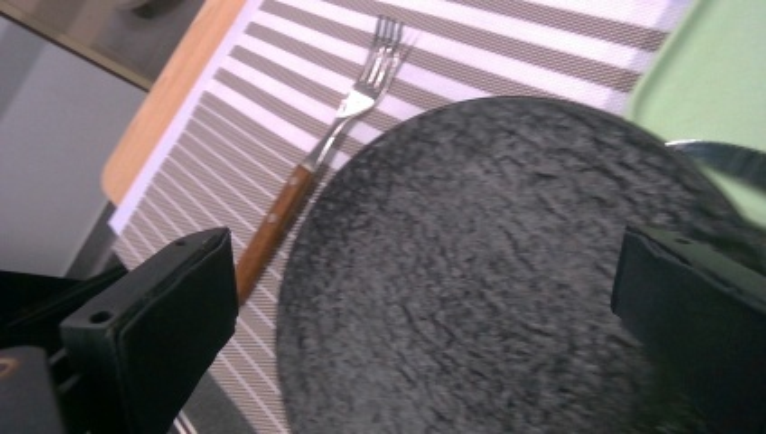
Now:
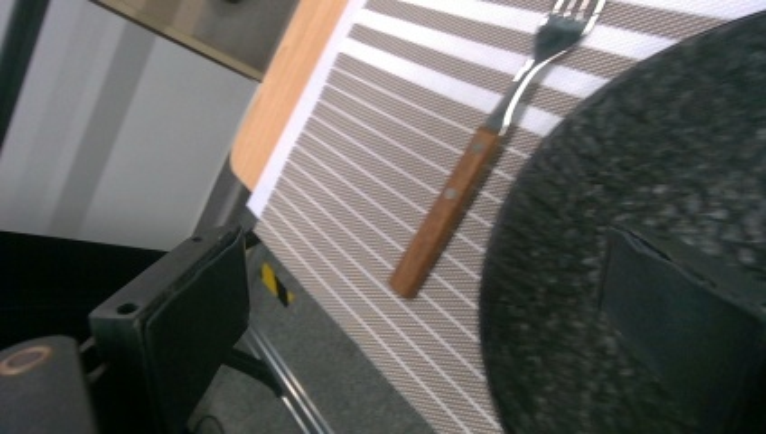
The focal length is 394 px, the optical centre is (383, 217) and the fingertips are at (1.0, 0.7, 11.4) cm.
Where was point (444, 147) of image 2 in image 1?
[277, 179]
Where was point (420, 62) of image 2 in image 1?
[266, 107]
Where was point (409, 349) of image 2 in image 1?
[233, 351]
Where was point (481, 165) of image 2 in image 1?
[297, 195]
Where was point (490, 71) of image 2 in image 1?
[315, 121]
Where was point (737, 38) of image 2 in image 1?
[460, 112]
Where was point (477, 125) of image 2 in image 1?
[299, 162]
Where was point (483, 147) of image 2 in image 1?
[299, 180]
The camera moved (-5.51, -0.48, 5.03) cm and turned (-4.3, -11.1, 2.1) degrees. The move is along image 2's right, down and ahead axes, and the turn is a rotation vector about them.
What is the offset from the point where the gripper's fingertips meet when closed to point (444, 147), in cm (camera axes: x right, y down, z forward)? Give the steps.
In image 1: (277, 179)
Lens distortion: small
Without the rotation = (277, 179) rotated by (4.3, 11.1, -2.1) degrees = (353, 153)
Shift in x = 353 − 444 = -91 px
Pixels from centre = 353 − 383 = -30 px
Depth = (focal length × move right − pixels from centre × move ahead) ÷ shift = (394 × (-5.51) − (-30) × 5.03) ÷ (-91) = (-2170.94 − (-150.9)) ÷ (-91) = -2020.04 ÷ (-91) = 22.2 cm
Right of the camera = (x − centre x) × depth ÷ focal length = (444 − 383) × 22.2 ÷ 394 = 3.4 cm
Down from the camera = (y − centre y) × depth ÷ focal length = (147 − 217) × 22.2 ÷ 394 = -3.9 cm
Offset = (right, down, depth) − fingertips = (3.4, -3.9, 22.2) − (1.0, 0.7, 11.4) = (2.4, -4.6, 10.8) cm
Would the fingertips close on that exact spot? no
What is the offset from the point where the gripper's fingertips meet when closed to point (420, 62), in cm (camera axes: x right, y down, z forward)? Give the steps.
In image 1: (266, 107)
Lens distortion: small
Without the rotation = (266, 107) rotated by (4.3, 11.1, -2.1) degrees = (339, 82)
Shift in x = 339 − 420 = -81 px
Pixels from centre = 339 − 383 = -44 px
Depth = (focal length × move right − pixels from centre × move ahead) ÷ shift = (394 × (-5.51) − (-44) × 5.03) ÷ (-81) = (-2170.94 − (-221.32)) ÷ (-81) = -1949.62 ÷ (-81) = 24.1 cm
Right of the camera = (x − centre x) × depth ÷ focal length = (420 − 383) × 24.1 ÷ 394 = 2.3 cm
Down from the camera = (y − centre y) × depth ÷ focal length = (62 − 217) × 24.1 ÷ 394 = -9.5 cm
Offset = (right, down, depth) − fingertips = (2.3, -9.5, 24.1) − (1.0, 0.7, 11.4) = (1.3, -10.2, 12.7) cm
Would the fingertips close on that exact spot? no
